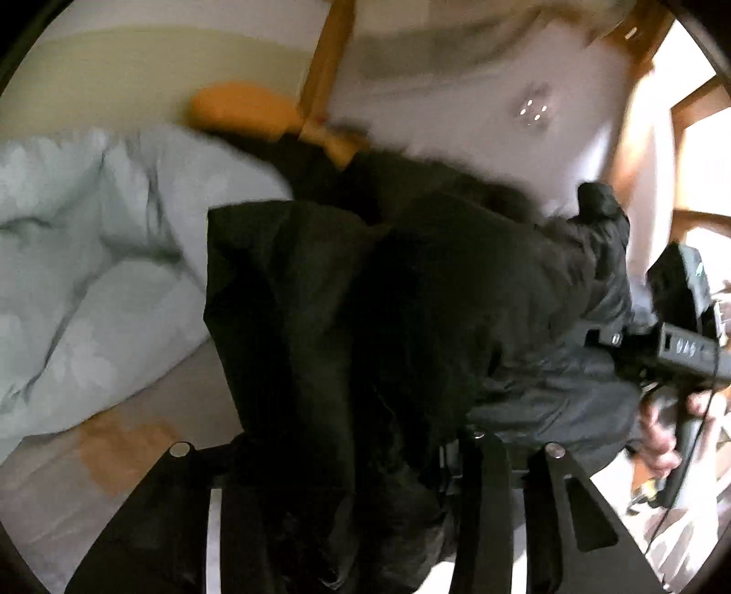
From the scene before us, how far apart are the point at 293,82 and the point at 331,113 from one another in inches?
8.21

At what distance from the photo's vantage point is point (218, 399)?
0.26 meters

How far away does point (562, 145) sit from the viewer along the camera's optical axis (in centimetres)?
48.8

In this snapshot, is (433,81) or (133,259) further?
(433,81)

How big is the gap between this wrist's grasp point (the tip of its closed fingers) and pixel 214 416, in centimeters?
21.0

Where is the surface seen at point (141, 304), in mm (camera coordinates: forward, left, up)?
(246, 253, -2)

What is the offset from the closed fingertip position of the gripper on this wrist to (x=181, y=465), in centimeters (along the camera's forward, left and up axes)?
(-6.9, 5.6, -1.5)

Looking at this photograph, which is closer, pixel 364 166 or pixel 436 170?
pixel 436 170

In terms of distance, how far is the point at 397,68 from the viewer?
24.45 inches

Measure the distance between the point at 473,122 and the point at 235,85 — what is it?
66.4 centimetres

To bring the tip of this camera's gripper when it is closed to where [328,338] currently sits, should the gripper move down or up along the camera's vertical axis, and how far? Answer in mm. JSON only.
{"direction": "up", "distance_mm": 22}

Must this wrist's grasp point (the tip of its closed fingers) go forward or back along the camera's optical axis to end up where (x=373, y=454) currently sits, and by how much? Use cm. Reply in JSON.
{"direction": "back", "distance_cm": 3.4}

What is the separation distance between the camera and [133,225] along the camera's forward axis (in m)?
0.31

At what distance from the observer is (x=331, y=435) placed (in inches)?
3.70

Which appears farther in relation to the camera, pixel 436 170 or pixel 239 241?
pixel 436 170

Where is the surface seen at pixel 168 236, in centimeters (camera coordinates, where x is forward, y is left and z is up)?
(33.4, 29.0, 10.0)

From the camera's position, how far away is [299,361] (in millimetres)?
96

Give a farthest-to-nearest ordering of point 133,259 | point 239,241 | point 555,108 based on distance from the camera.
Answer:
1. point 555,108
2. point 133,259
3. point 239,241

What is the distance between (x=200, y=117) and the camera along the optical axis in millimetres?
495

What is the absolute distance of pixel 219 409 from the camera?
0.25 m

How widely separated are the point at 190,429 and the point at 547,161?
0.87 meters

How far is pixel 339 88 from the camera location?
76.2 centimetres

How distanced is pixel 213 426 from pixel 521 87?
3.025ft

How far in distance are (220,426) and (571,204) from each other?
2.697 ft

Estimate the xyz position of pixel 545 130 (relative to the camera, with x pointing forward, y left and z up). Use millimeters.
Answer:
(500, -463, 441)

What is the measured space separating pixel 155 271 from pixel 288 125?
22.89 inches

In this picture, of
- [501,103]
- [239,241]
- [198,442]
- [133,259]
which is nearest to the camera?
[239,241]
